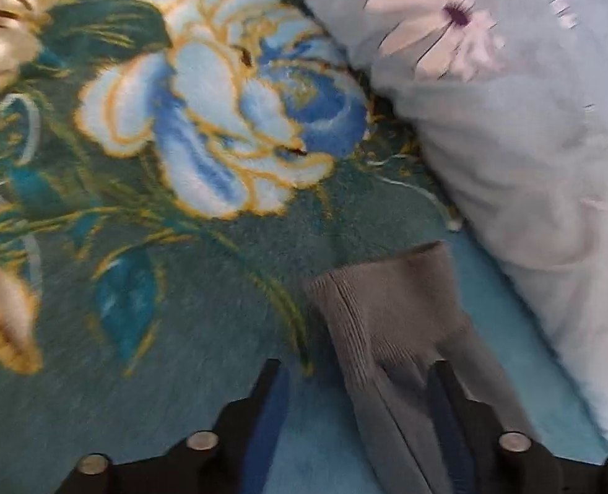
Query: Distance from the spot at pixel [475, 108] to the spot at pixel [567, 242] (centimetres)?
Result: ~13.0 cm
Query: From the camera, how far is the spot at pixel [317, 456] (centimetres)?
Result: ~19.0 cm
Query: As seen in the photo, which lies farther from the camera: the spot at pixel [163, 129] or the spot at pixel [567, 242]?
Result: the spot at pixel [567, 242]
